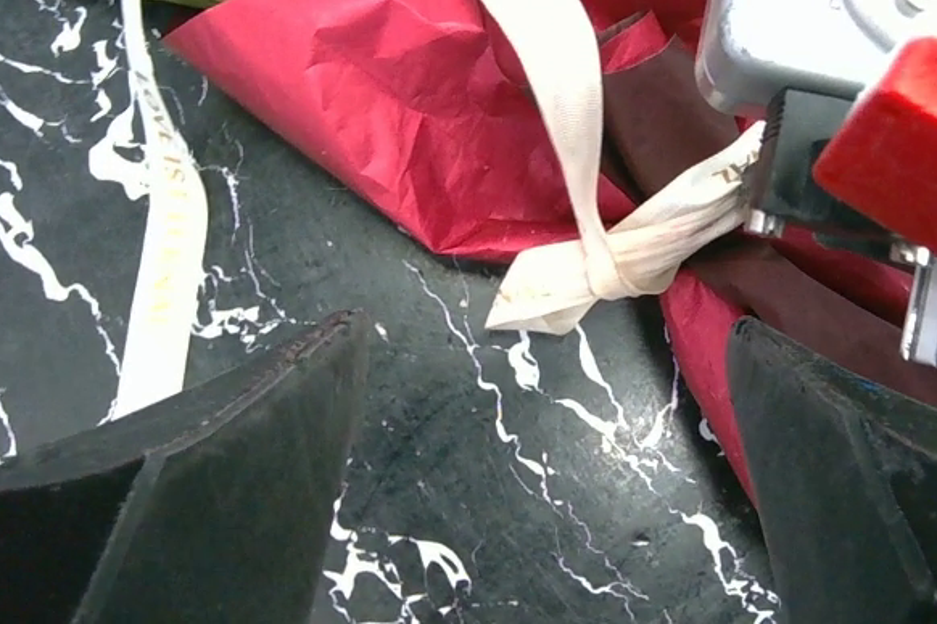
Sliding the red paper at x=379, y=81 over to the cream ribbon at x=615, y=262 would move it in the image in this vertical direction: down.
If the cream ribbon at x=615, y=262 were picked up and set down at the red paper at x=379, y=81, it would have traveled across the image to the left.
